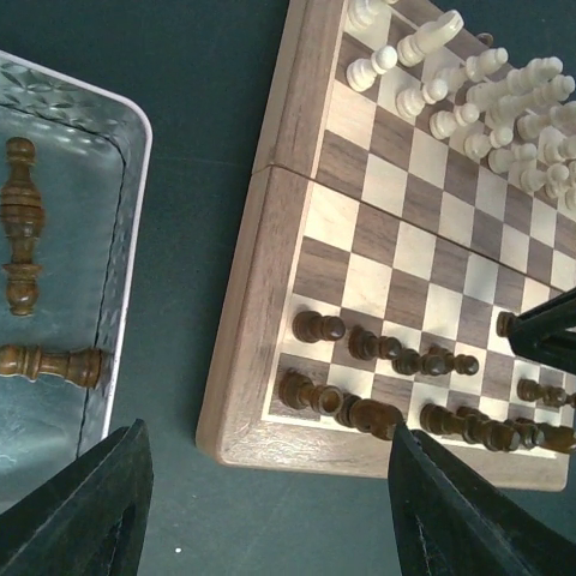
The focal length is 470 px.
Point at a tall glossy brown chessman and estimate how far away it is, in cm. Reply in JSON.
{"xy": [21, 210], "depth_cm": 17.9}
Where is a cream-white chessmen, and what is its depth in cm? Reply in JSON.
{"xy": [361, 72], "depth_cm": 24.8}
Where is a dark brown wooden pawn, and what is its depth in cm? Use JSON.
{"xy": [311, 327], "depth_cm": 22.3}
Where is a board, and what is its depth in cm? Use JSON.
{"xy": [372, 227], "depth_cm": 25.8}
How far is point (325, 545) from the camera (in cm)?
26.6
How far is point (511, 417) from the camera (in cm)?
31.5
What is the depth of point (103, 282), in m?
0.208
